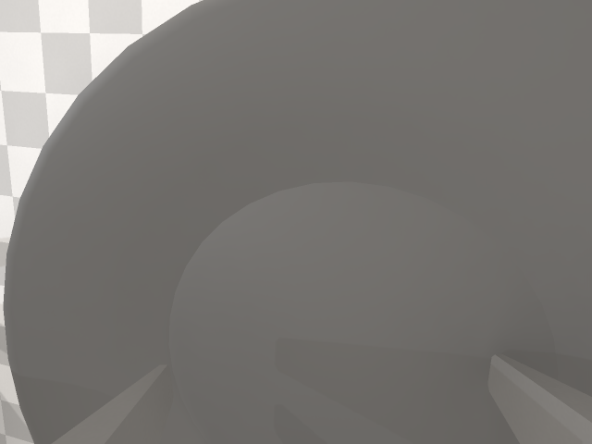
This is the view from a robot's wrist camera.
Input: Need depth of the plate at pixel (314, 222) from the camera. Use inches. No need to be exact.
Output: Approx. 4 in.
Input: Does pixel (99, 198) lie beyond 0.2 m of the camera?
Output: No.
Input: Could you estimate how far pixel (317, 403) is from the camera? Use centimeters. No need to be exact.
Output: Approx. 11 cm.
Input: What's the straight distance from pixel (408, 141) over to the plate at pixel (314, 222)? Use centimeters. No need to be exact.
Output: Approx. 3 cm.
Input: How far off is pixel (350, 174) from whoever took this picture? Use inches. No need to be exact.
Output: Approx. 4 in.
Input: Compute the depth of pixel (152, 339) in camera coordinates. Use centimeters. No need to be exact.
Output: Approx. 11 cm.
